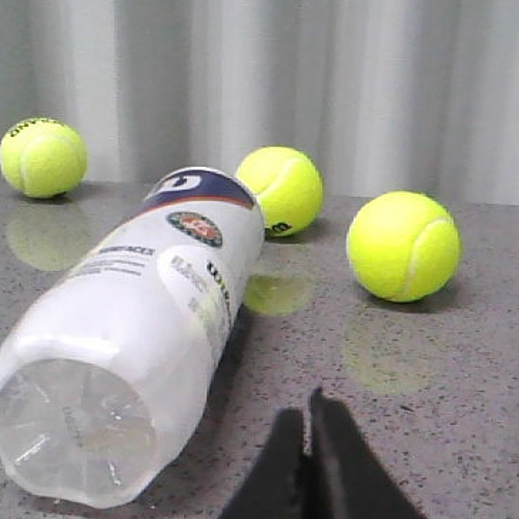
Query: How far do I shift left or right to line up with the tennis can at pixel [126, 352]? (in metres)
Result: 0.059 m to the left
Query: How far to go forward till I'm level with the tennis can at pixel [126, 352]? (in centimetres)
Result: Approx. 10.2 cm
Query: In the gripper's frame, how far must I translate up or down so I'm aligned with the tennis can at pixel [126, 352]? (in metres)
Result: 0.035 m down
